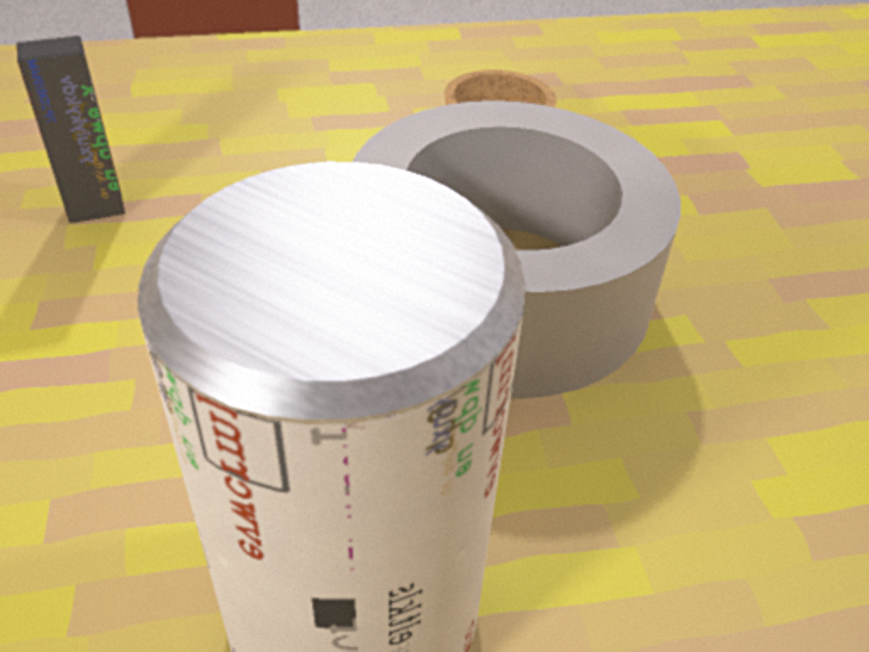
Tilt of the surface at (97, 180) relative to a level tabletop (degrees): 90 degrees
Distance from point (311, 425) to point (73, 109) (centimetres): 24 centimetres
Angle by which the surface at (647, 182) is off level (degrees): 0 degrees
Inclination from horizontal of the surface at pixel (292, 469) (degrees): 90 degrees
